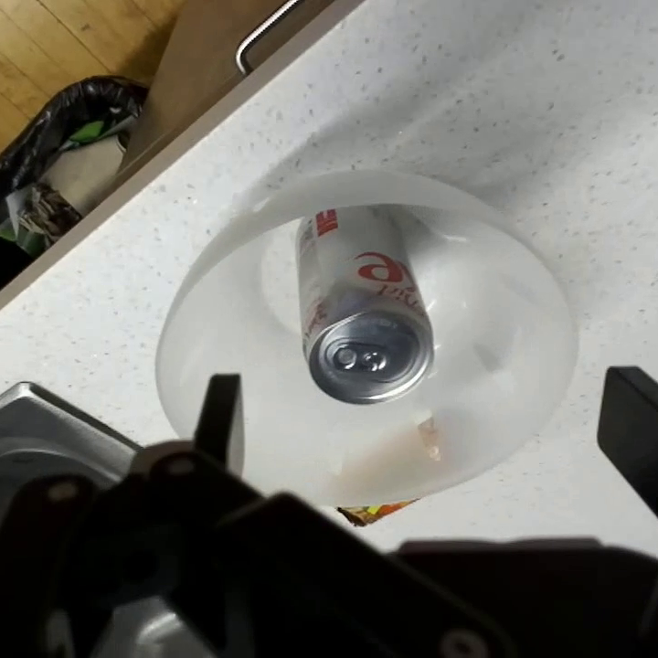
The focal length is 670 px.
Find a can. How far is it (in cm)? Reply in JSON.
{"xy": [365, 284], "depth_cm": 28.0}
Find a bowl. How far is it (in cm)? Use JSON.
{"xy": [514, 321], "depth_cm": 35.6}
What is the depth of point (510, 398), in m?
0.361
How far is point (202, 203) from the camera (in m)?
0.354
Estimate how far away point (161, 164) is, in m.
0.350
